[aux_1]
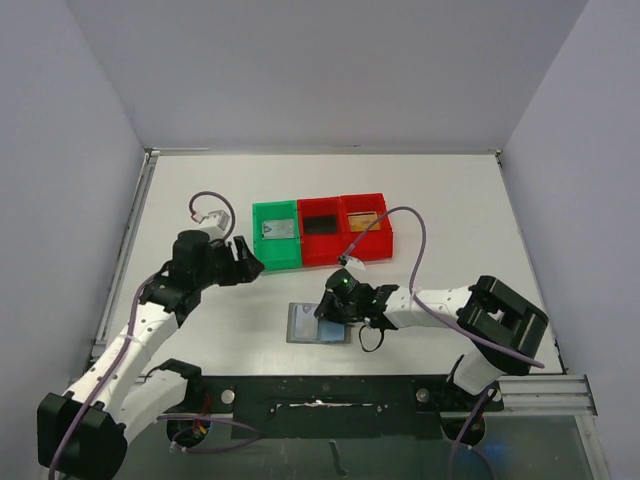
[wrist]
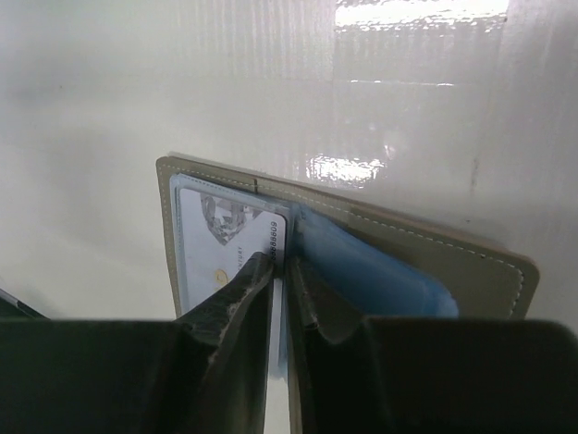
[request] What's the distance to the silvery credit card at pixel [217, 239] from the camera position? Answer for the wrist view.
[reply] 16.1 centimetres
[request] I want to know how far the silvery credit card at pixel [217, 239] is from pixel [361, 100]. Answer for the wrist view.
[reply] 8.4 centimetres
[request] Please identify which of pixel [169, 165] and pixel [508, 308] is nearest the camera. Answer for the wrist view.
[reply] pixel [508, 308]
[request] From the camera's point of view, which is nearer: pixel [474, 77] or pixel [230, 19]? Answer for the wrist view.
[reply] pixel [474, 77]
